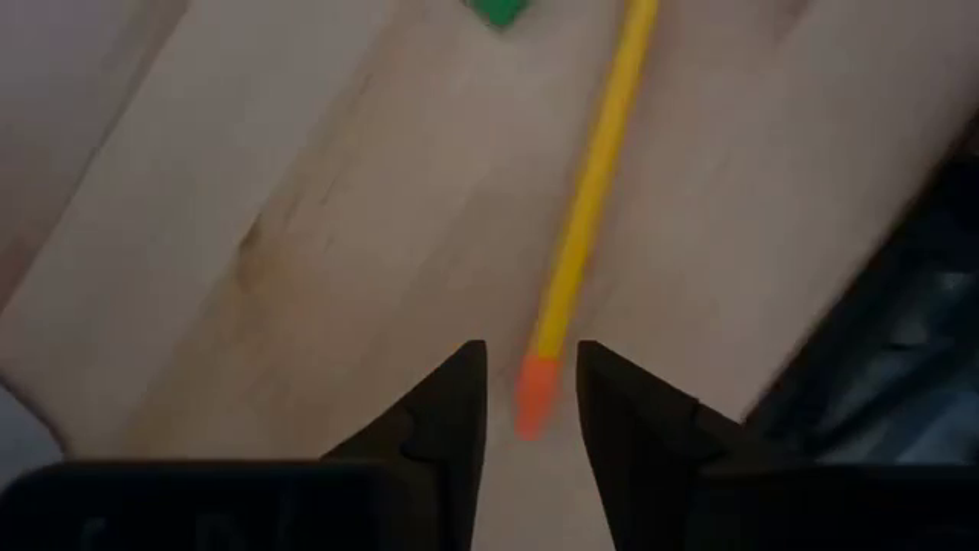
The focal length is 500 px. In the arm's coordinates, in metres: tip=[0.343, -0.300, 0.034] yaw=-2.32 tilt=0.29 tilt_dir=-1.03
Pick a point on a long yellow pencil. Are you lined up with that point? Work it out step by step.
Long yellow pencil: at (542, 361)
Going straight down, the gripper lands at: (515, 332)
Offset right in the picture: about 0.007 m
Offset up in the picture: about -0.008 m
Picture right, in the arm's axes = (cos(yaw), sin(yaw)) = (cos(-2.32), sin(-2.32)) = (-0.681, -0.732)
Picture up, in the arm's axes = (-sin(yaw), cos(yaw)) = (0.732, -0.681)
Move = offset right * picture right + offset up * picture up = 0.007 * (-0.681, -0.732) + (-0.008) * (0.732, -0.681) = (-0.011, 0.000) m
Target = tip + move = (0.343, -0.300) + (-0.011, 0.000) = (0.332, -0.300) m
Distance to move = sqrt((-0.011)^2 + 0.000^2) = 0.011 m
Lined up (within 0.02 m)? 0.011 < 0.02, so yes
